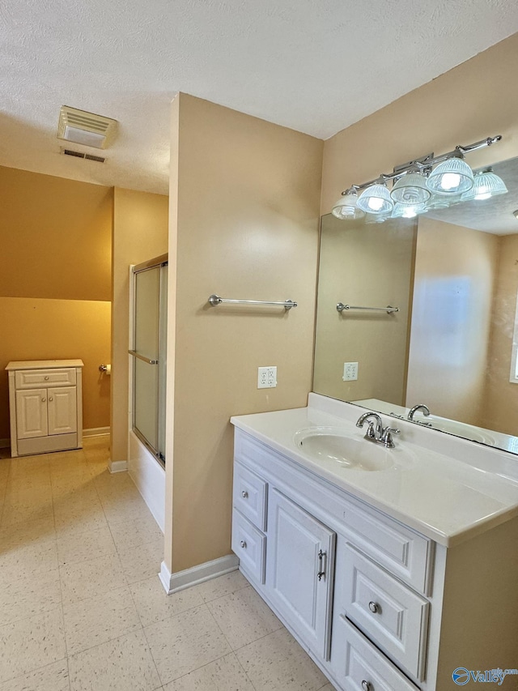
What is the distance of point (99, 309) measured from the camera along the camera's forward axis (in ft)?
13.2

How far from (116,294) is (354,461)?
7.63 feet

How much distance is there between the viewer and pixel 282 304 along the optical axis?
197cm

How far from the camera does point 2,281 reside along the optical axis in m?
3.22

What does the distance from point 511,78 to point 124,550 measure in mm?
2837

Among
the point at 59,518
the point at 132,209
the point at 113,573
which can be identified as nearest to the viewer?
the point at 113,573

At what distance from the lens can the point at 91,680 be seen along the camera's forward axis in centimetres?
137

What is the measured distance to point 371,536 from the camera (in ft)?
3.70

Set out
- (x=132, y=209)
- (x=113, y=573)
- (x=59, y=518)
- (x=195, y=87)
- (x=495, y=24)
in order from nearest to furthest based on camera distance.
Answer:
(x=495, y=24), (x=195, y=87), (x=113, y=573), (x=59, y=518), (x=132, y=209)

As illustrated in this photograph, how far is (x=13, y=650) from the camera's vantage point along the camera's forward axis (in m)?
1.49

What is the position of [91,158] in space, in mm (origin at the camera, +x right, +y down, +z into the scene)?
(-1092, -1216, 2375)

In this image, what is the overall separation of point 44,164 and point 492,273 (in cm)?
275

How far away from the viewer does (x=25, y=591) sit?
180cm

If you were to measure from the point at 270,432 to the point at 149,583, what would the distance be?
105 centimetres

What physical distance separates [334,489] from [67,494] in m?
2.34

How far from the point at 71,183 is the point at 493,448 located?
3137 millimetres

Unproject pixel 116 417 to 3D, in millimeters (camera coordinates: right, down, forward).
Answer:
(-1221, 616, 3121)

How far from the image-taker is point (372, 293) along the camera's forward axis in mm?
1933

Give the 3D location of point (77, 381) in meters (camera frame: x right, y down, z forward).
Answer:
(-1.78, 0.35, 3.59)

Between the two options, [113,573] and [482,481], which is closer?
[482,481]

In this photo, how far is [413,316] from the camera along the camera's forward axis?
1.71 meters

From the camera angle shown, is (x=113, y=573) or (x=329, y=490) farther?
(x=113, y=573)
